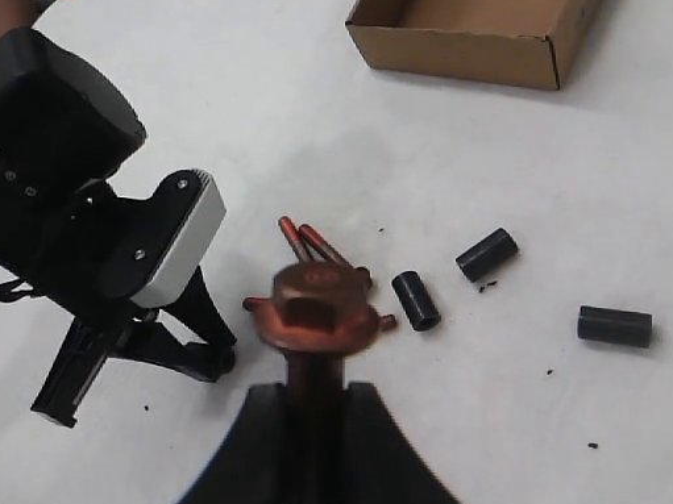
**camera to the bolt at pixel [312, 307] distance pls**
9.4 centimeters

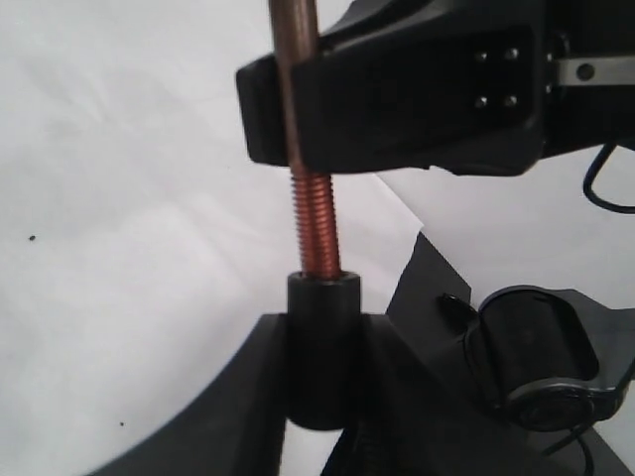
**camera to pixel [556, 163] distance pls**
57.8 centimeters

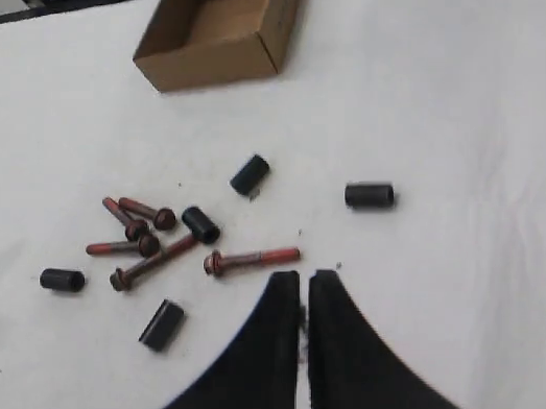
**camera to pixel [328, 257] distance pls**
38.0 centimeters

